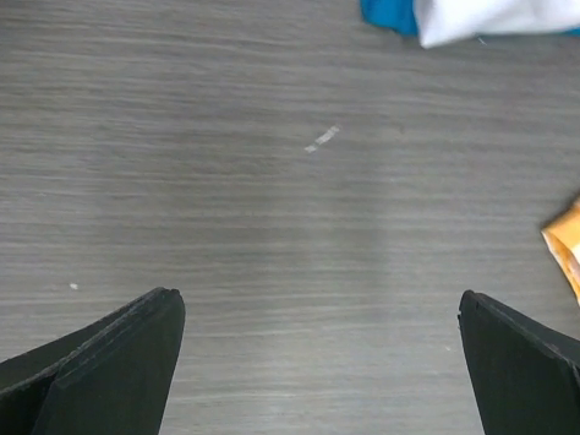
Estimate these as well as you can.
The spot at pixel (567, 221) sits 27.1cm from the camera.
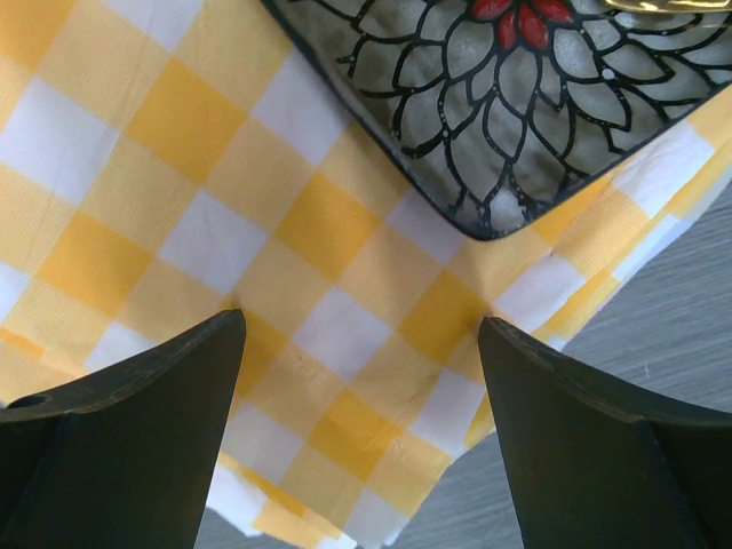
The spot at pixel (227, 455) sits 15.3cm from the camera.
